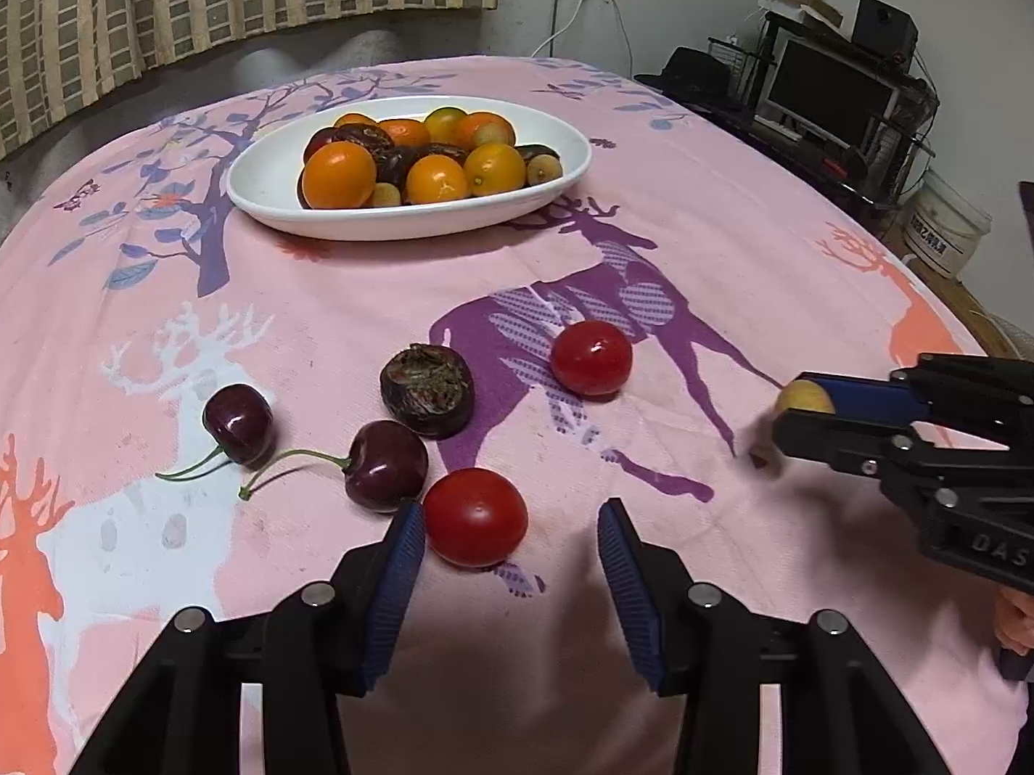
To guard the monitor against a sideways collision with the wrinkled dark fruit at x=428, y=386, on which side of the monitor should a bumper go, left or right?

left

Imagine a barrier running down the left edge of the frame. Which would be nearer to it sideways, the monitor or the wrinkled dark fruit at x=428, y=386?

the wrinkled dark fruit

Does the monitor miss out on being the less distant of it and the wrinkled dark fruit at x=428, y=386 from the lens?

yes

